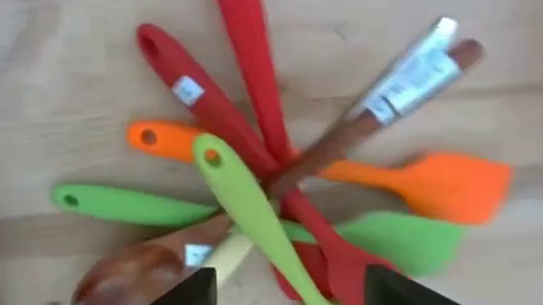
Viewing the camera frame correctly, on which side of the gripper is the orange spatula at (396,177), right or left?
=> right
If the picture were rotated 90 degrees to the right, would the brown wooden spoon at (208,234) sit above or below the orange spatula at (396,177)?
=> above
